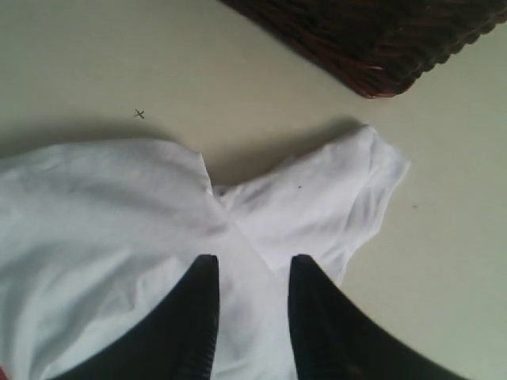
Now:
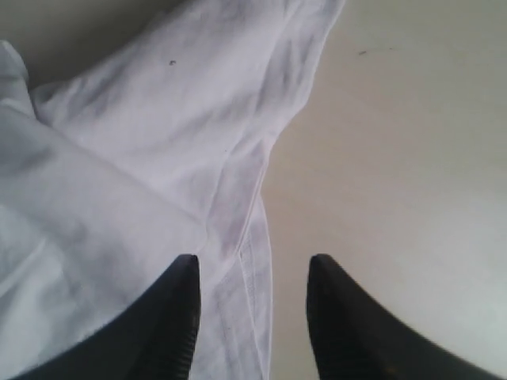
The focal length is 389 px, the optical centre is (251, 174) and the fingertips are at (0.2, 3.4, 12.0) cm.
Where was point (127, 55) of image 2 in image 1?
[274, 177]
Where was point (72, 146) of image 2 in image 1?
[235, 226]
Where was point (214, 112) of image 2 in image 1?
[318, 224]
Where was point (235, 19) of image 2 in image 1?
[339, 168]
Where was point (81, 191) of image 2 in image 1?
[235, 257]
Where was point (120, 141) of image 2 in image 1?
[258, 230]
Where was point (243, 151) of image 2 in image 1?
[330, 257]
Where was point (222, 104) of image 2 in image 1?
[323, 220]
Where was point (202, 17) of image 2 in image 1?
[320, 163]
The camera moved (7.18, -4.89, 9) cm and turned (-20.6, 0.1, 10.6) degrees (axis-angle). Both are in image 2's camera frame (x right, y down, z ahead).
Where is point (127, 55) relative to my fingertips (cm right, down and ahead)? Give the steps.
Match in image 1: (274, 177)
Lens distortion: small
Corrected for the turn = (274, 177) rotated by (20.6, -0.1, -10.6) degrees = (261, 27)
Disparity in x = 261 - 127 = 134 px
Pixels from centre = 261 - 251 = 10 px
Depth = (focal length × move right - pixels from centre × move ahead) / disparity = (389 × 7.18 - 10 × 9) / 134 = (2793.02 - 90) / 134 = 2703.02 / 134 = 20.2 cm
Right of the camera = (x - centre x) × depth / focal length = (127 - 251) × 20.2 / 389 = -6.4 cm
Down from the camera = (y - centre y) × depth / focal length = (55 - 174) × 20.2 / 389 = -6.2 cm
Offset = (right, down, depth) - fingertips = (-6.4, -6.2, 20.2) - (0.2, 3.4, 12.0) = (-6.6, -9.6, 8.2) cm
Between the fingers? no
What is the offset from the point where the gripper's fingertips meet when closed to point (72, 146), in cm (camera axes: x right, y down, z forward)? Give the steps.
Match in image 1: (235, 226)
Lens distortion: small
Corrected for the turn = (235, 226) rotated by (20.6, -0.1, -10.6) degrees = (231, 87)
Disparity in x = 231 - 72 = 159 px
Pixels from centre = 231 - 251 = -20 px
Depth = (focal length × move right - pixels from centre × move ahead) / disparity = (389 × 7.18 - (-20) × 9) / 159 = (2793.02 - (-180)) / 159 = 2973.02 / 159 = 18.7 cm
Right of the camera = (x - centre x) × depth / focal length = (72 - 251) × 18.7 / 389 = -8.6 cm
Down from the camera = (y - centre y) × depth / focal length = (146 - 174) × 18.7 / 389 = -1.3 cm
Offset = (right, down, depth) - fingertips = (-8.6, -1.3, 18.7) - (0.2, 3.4, 12.0) = (-8.8, -4.7, 6.7) cm
Between the fingers? no
